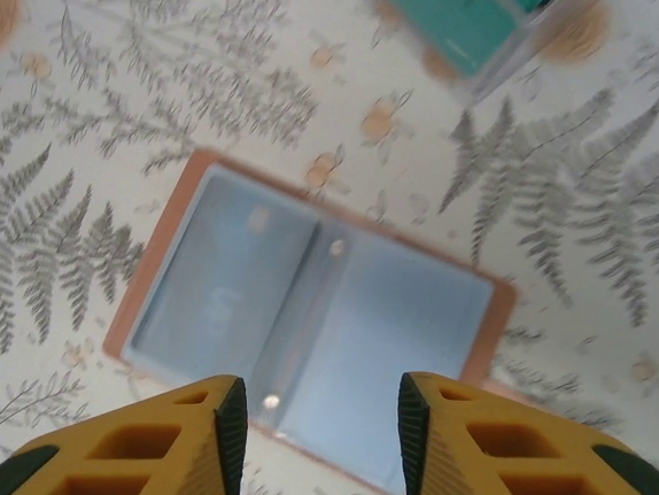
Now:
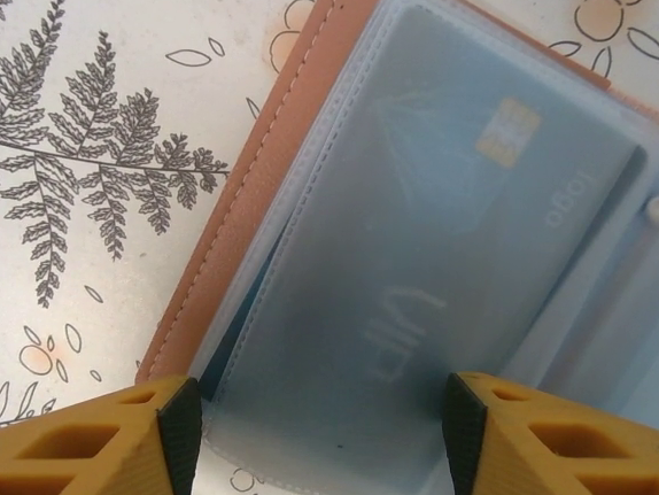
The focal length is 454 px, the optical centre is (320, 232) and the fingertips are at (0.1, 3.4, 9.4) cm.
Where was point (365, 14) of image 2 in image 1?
[202, 181]
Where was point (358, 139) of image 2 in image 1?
[199, 232]
